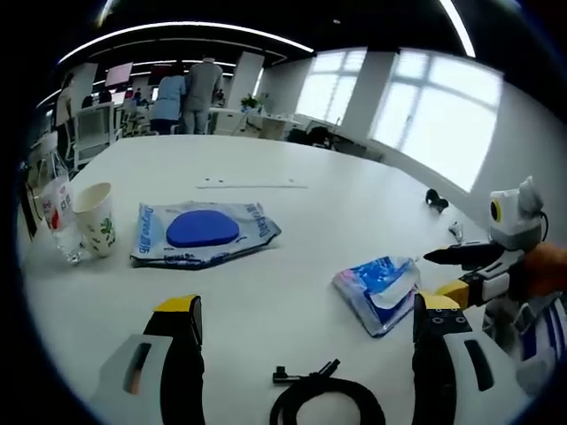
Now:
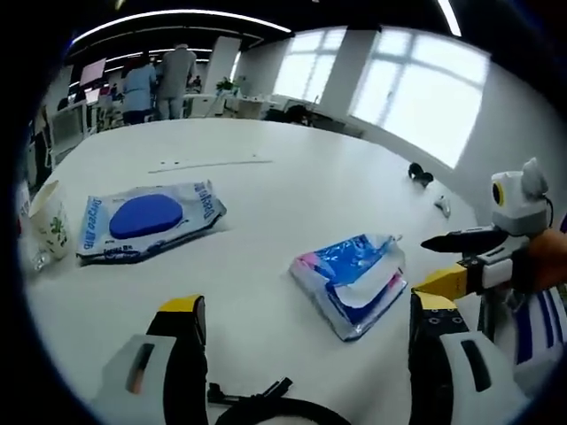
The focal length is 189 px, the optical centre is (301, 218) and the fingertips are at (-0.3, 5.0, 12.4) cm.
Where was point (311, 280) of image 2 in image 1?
[349, 288]
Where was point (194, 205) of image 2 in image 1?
[250, 224]
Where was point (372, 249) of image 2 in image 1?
[394, 268]
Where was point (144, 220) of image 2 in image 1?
[203, 233]
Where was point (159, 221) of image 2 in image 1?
[217, 235]
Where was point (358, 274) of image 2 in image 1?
[384, 287]
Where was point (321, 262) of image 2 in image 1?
[356, 277]
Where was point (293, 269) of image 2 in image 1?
[336, 281]
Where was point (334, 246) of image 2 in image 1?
[365, 265]
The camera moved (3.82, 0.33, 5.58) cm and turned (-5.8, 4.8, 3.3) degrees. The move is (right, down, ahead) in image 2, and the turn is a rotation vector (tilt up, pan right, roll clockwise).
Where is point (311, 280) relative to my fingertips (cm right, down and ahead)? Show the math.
Match in image 1: (349, 288)
Lens distortion: too large to triangulate
Depth by eye ~ 17.3 cm
Right of the camera ~ 0.9 cm
Down from the camera ~ 5.9 cm
Offset = (right, down, depth) - fingertips = (0.9, 5.9, 17.3) - (-0.3, 5.0, 12.4) = (1.2, 0.9, 4.9) cm
Between the fingers? no
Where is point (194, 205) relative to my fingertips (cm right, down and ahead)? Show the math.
Match in image 1: (250, 224)
Lens distortion: too large to triangulate
Depth by eye ~ 22.5 cm
Right of the camera ~ -14.4 cm
Down from the camera ~ -1.8 cm
Offset = (right, down, depth) - fingertips = (-14.4, -1.8, 22.5) - (-0.3, 5.0, 12.4) = (-14.1, -6.8, 10.1) cm
Between the fingers? no
